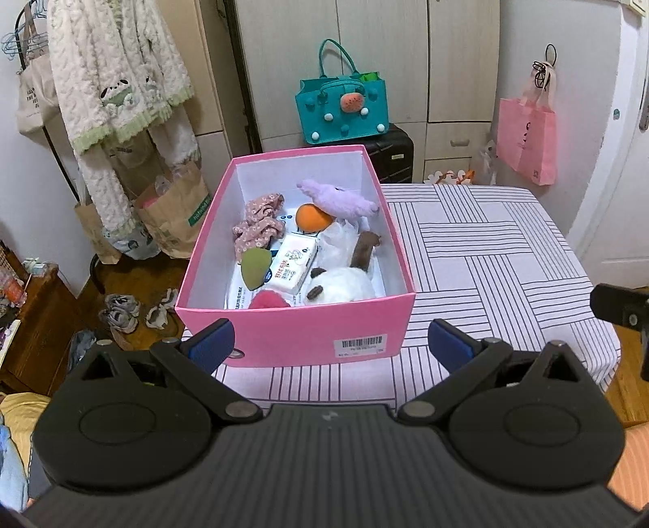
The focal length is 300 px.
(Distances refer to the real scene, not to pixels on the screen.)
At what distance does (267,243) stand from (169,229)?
32.21 inches

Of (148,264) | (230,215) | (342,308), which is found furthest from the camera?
(148,264)

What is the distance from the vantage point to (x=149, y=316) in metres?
1.065

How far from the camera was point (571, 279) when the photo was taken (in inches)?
13.32

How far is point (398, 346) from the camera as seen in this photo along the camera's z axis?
27.6 centimetres

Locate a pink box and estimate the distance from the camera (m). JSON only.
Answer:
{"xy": [292, 325], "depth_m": 0.238}

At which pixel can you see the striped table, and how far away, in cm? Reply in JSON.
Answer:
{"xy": [487, 252], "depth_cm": 39.5}

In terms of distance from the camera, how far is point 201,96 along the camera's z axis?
1045 mm

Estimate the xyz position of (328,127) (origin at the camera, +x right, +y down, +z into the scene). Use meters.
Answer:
(0.004, -0.405, 0.933)

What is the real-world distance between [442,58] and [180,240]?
124.2 cm

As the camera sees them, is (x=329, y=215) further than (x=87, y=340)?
No

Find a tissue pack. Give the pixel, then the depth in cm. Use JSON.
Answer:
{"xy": [294, 264], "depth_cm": 36.5}

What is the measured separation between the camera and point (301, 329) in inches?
9.52

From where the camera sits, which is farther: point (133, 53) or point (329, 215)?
point (133, 53)

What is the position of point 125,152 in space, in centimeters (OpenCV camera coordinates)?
(-89.7, -44.1, 107.6)

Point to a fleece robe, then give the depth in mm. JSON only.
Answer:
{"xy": [118, 89], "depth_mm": 631}

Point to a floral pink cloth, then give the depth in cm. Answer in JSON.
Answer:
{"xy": [258, 221], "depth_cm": 39.1}

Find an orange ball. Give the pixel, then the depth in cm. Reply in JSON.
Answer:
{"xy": [310, 217], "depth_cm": 40.0}

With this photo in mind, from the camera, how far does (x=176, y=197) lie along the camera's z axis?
3.339 feet

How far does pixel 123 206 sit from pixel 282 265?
0.759 metres

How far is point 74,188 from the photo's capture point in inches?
39.82

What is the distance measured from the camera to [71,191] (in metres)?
1.015

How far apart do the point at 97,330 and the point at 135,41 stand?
93.9 cm
